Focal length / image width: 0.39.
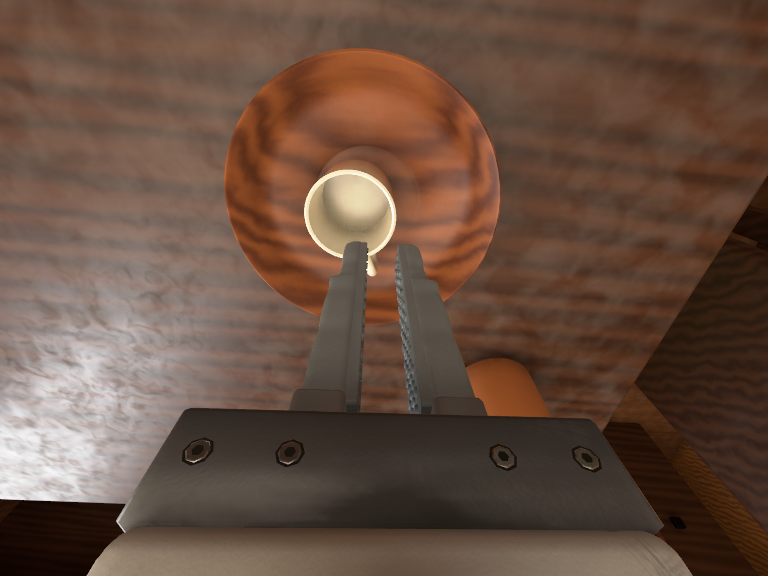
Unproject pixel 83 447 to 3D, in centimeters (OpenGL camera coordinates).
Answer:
(-60.3, -32.0, -64.0)

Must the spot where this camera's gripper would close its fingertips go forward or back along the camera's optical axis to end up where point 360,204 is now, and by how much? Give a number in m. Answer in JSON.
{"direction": "forward", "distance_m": 0.209}

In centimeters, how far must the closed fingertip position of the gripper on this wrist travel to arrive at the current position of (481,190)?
21.7

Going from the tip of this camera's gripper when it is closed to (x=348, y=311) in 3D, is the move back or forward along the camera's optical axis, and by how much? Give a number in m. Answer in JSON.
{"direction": "back", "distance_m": 0.060}

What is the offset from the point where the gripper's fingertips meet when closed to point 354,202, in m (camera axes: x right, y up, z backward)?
(-0.033, 0.084, -0.207)

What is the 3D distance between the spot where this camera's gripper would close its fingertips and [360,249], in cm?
1.7

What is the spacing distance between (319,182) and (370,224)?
0.105 m

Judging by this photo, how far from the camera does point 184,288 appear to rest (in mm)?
451

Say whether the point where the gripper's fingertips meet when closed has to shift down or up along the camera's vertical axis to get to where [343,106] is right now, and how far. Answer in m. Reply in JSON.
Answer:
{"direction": "up", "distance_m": 0.166}

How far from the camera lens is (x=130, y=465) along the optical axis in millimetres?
671

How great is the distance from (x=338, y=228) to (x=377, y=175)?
9.2cm

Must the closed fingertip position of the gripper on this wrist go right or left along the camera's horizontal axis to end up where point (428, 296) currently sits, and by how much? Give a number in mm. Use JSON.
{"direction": "right", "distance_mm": 18}

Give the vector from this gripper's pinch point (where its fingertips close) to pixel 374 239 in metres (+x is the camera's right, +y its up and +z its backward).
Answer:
(-0.009, 0.038, -0.186)

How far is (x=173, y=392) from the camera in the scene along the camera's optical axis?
0.558m

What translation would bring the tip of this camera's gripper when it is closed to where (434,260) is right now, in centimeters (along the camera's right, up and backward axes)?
(6.5, 1.9, -23.4)

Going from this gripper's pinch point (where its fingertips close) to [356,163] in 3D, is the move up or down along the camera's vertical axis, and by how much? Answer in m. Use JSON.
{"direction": "up", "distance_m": 0.112}

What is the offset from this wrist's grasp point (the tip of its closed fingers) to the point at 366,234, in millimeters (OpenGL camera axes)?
(-19, 47, -211)

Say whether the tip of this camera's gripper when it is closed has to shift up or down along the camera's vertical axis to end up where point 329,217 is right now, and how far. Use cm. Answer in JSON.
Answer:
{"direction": "up", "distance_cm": 6.8}

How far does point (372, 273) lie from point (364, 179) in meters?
0.107

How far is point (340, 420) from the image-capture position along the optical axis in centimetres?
6.0
